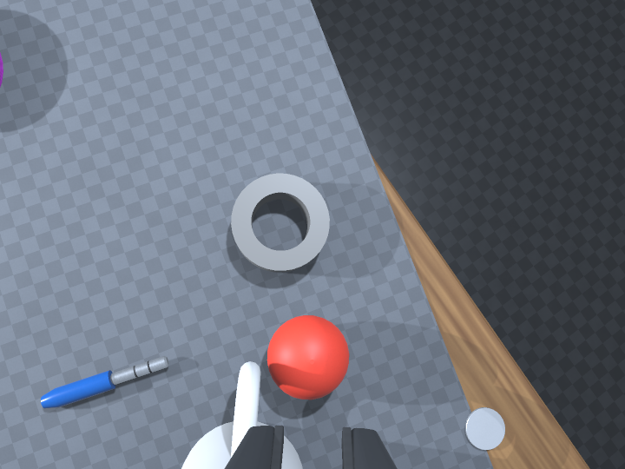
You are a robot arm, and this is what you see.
**Question:** Tell me the distance from the viewpoint to the spot at pixel (x=396, y=245). No need to be exact.
**Answer:** About 29 centimeters.

**Question:** Relative to the camera, is the coin at (x=484, y=428) nearer than the ball at (x=307, y=357)?
**Answer:** no

**Question:** For the log: distance between the spot at pixel (x=294, y=2) and the spot at pixel (x=398, y=305)? No need to be exact.
**Answer:** Straight line: 20 centimeters.

**Question:** Determine whether the plug at (x=98, y=384) is located at a distance greater than 20 centimeters from the camera.
**Answer:** yes

**Question:** Tell me how far into the scene the spot at pixel (x=398, y=305) sits, measured from the camera. No need to be exact.
**Answer:** The depth is 29 centimeters.

**Question:** Judging from the image, how far is the plug at (x=98, y=384) from the coin at (x=484, y=428)? No need to be exact.
**Answer:** Close to 21 centimeters.

